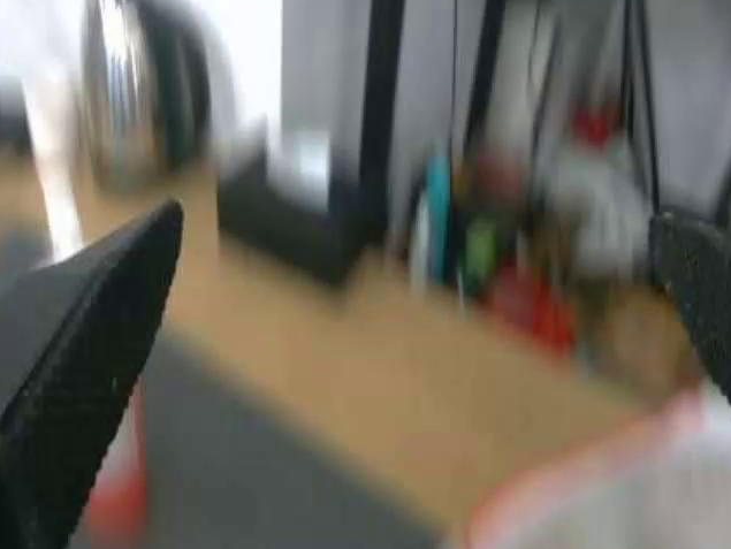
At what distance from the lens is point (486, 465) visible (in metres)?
0.642

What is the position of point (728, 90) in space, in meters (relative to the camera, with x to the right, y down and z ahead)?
(1.789, -0.682, 2.684)

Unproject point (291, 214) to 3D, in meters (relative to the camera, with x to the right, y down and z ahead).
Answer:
(-0.098, -0.061, 0.744)

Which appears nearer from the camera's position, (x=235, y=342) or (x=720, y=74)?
(x=235, y=342)

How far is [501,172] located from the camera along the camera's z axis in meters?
1.353

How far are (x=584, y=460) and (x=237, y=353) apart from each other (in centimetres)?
42.3

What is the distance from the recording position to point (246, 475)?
592 mm

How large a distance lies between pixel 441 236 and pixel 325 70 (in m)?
0.345

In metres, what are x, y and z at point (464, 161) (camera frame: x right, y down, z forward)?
(0.230, -0.198, 1.287)

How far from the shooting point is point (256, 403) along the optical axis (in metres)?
0.654

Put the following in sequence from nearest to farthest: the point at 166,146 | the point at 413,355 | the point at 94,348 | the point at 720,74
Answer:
1. the point at 94,348
2. the point at 413,355
3. the point at 166,146
4. the point at 720,74

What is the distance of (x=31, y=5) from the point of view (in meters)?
1.095

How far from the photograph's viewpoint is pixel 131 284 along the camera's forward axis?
96 mm

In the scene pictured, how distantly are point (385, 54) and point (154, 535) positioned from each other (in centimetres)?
57.3

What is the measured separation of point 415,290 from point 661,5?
2461mm

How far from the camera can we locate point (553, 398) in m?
0.721

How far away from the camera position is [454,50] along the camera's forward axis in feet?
3.661

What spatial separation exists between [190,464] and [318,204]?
0.298 metres

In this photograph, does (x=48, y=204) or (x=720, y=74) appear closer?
(x=48, y=204)

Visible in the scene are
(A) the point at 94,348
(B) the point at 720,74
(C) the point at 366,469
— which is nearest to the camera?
(A) the point at 94,348

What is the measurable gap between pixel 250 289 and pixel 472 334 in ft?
1.014

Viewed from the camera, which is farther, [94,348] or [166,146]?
[166,146]

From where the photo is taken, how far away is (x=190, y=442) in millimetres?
609
